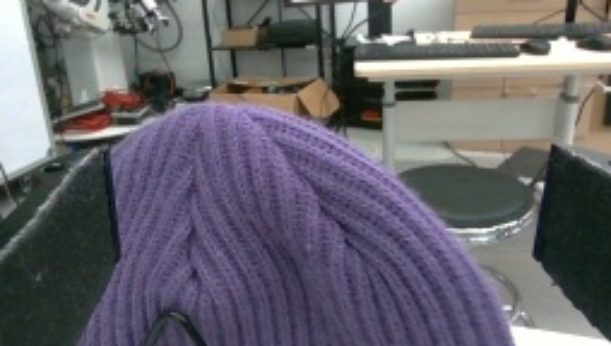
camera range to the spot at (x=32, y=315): 7 centimeters
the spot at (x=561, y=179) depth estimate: 10 centimeters
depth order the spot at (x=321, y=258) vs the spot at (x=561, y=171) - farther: The spot at (x=321, y=258)
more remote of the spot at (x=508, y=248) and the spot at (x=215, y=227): The spot at (x=508, y=248)
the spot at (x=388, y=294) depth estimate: 15 centimeters
